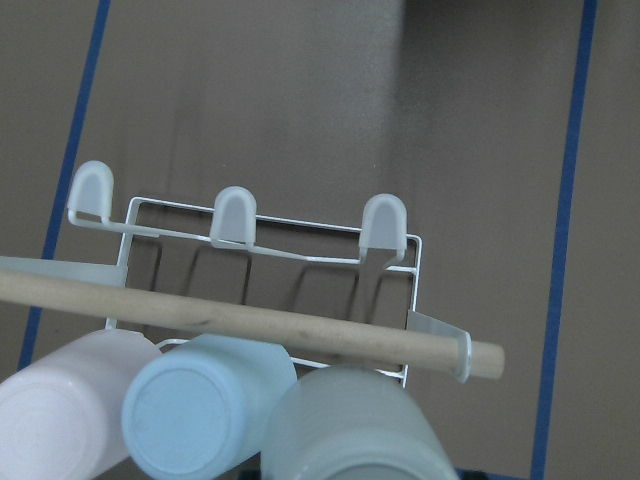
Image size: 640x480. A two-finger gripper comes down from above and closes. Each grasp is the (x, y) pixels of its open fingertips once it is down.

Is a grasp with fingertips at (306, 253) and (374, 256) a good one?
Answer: No

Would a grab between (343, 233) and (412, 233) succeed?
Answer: Yes

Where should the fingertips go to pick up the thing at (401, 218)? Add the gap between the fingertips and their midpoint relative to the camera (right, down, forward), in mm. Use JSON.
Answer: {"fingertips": [[336, 232], [421, 238]], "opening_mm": 43, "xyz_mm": [29, -1, 233]}

